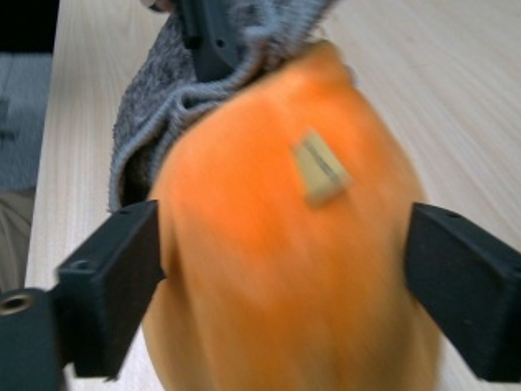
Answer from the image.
Compared with the soft plush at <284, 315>, the gray knitted cloth at <165, 101> sits to the left in the photo.
The side of the image the gray knitted cloth at <165, 101> must move toward to reach the small tan tag is the right.
In image terms, the vertical direction the gray knitted cloth at <165, 101> must move to reach the small tan tag is down.
Looking at the image, the soft plush is positioned relative to the gray knitted cloth at <165, 101> in this vertical direction: down.
